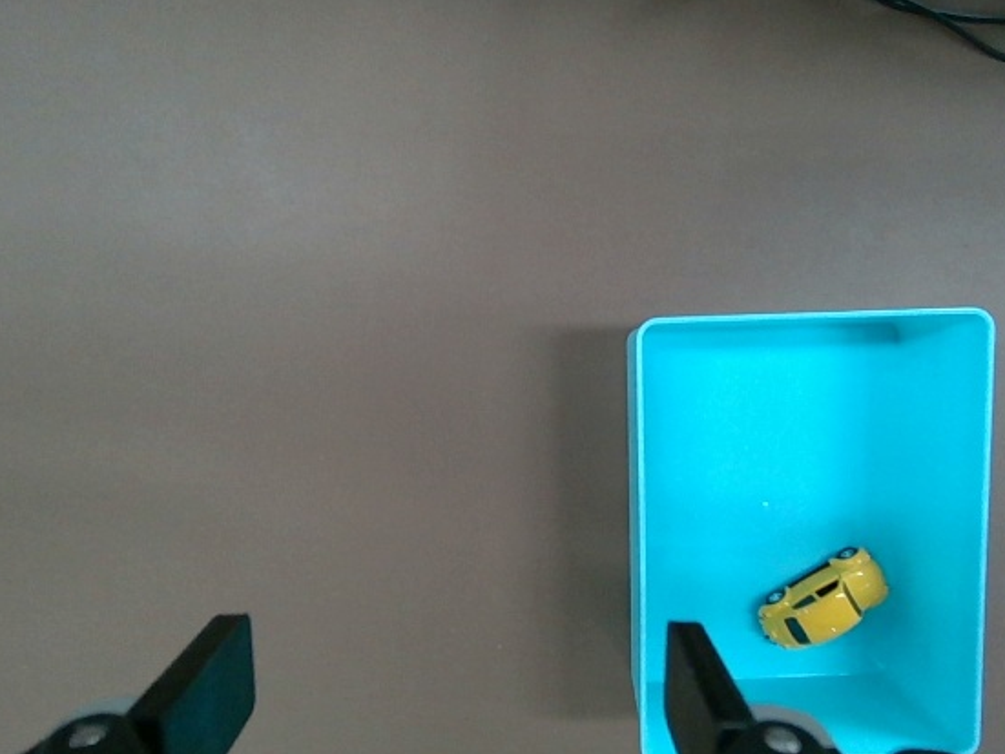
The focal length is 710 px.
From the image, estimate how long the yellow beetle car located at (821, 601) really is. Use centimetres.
~10.3 centimetres
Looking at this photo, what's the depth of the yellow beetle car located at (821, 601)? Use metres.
~0.556 metres
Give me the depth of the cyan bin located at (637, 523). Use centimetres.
~50.6 centimetres
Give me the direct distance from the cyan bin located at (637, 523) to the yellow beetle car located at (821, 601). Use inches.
~7.0 inches
